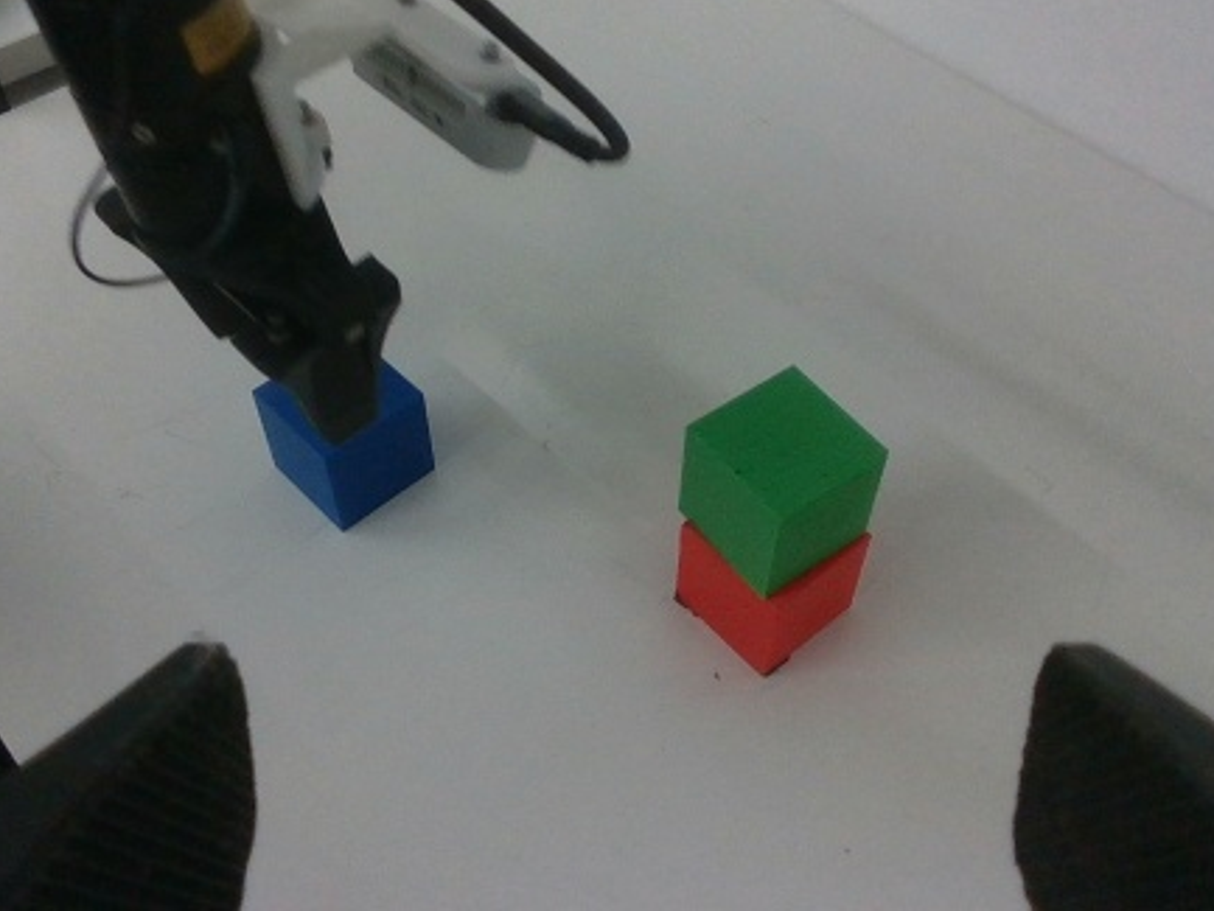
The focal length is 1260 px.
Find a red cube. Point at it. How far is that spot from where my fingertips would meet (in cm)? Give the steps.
Where the fingertips would meet: pixel (629, 754), depth ~ 11.9 cm
Red cube: pixel (772, 626), depth ~ 45.4 cm
Ahead = object depth - fingertip depth = 45.4 - 11.9 = 33.5 cm
Right of the fingertips ~ 7.2 cm
Down from the fingertips ~ 4.4 cm
Distance = sqrt(ahead**2 + right**2 + down**2) = sqrt(33.5**2 + 7.2**2 + 4.4**2) = 34.5 cm
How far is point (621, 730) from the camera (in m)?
0.467
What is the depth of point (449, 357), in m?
0.589
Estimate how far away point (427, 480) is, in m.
0.542
